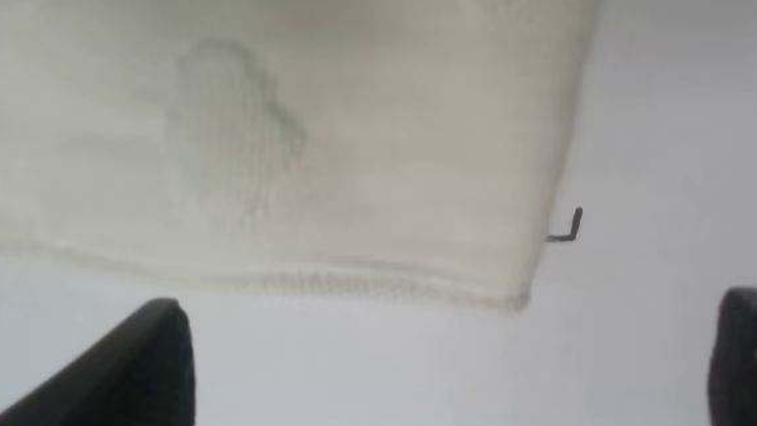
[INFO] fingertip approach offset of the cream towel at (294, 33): 2.0 inches
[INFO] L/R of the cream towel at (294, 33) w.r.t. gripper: left
